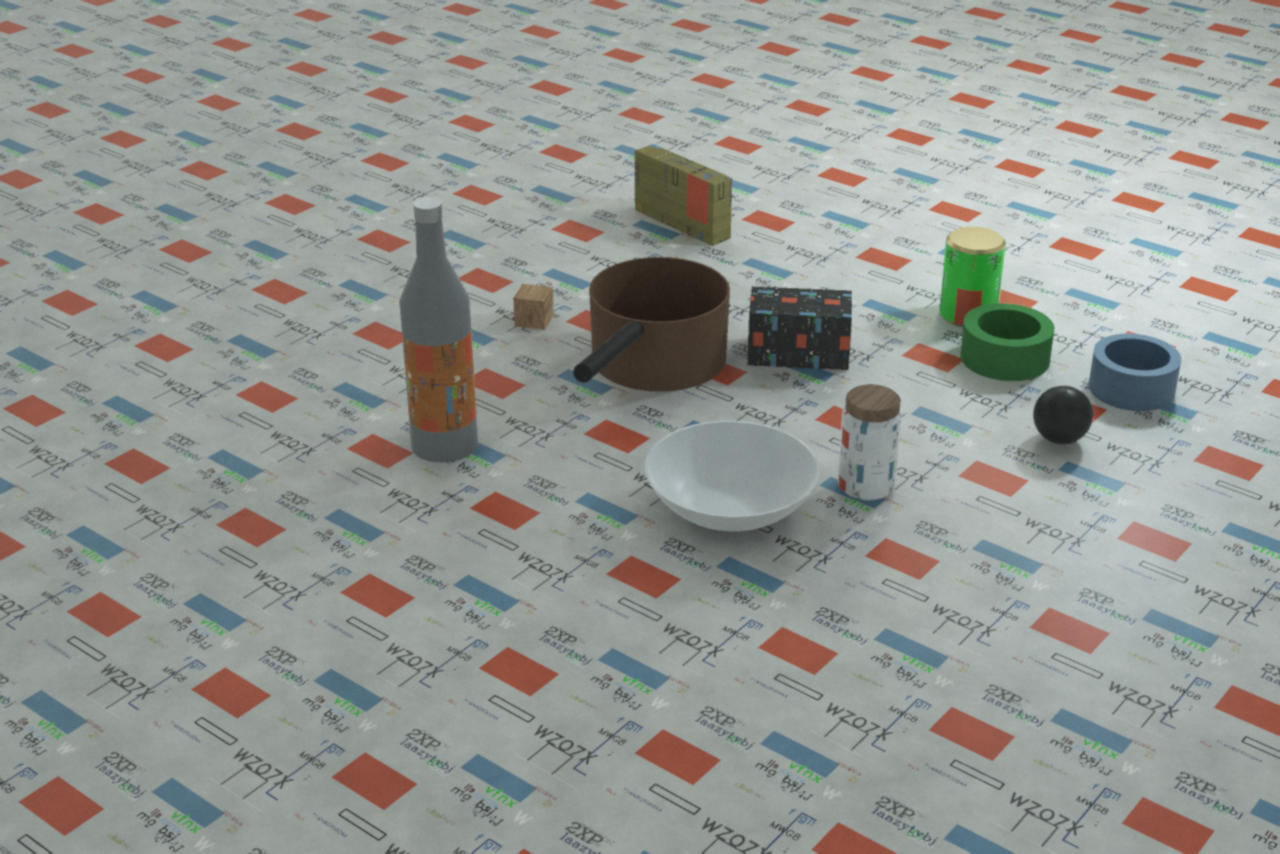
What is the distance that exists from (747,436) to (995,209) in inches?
30.29

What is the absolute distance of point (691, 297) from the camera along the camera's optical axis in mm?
2259

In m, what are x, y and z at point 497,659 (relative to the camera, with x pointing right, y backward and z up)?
(-0.137, -1.734, -0.223)

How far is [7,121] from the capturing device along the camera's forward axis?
286.4 centimetres

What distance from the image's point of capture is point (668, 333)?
2.111 meters

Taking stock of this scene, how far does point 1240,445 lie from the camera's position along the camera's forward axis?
2052mm

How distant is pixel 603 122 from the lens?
9.366 ft

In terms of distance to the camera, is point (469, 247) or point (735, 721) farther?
point (469, 247)

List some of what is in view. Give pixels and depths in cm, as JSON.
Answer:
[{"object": "box", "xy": [799, 328], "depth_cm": 217.2}]

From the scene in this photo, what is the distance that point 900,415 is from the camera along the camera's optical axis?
1.924 meters

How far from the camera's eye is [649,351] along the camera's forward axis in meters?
2.125

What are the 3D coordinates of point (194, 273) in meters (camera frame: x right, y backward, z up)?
(-0.596, -2.418, 0.205)

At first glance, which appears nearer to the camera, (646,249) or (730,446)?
(730,446)

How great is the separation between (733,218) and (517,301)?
16.82 inches

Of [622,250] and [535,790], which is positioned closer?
[535,790]

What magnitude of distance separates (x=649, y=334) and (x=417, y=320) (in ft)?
1.007

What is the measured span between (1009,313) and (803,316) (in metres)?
0.268

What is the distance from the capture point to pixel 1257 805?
1.564 meters
